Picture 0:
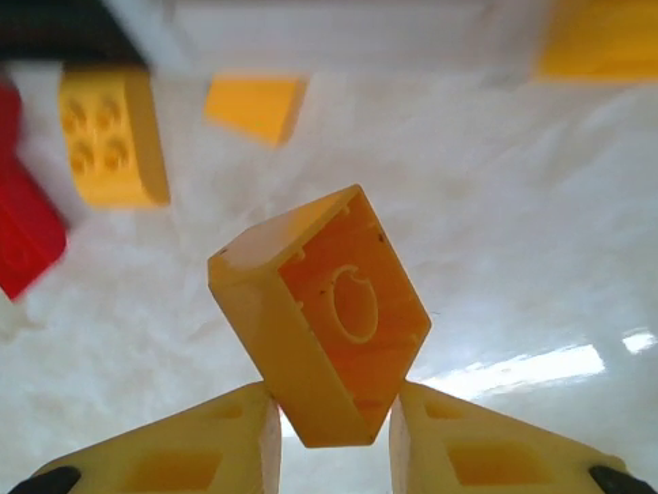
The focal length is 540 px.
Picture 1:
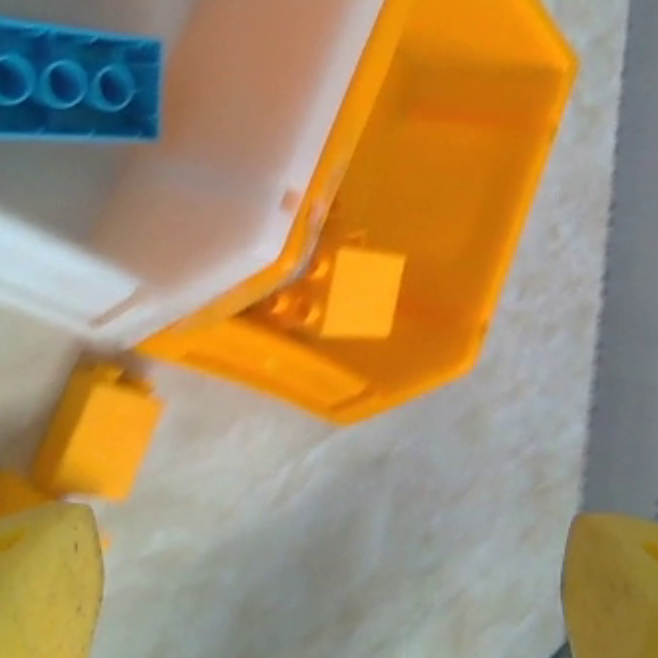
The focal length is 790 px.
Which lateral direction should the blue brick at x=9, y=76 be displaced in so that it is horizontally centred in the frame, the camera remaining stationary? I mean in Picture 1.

Right

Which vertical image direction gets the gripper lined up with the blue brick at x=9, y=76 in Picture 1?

Up

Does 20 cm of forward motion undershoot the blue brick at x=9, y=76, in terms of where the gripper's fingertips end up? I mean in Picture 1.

No

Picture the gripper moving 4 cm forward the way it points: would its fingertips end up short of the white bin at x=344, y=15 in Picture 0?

Yes

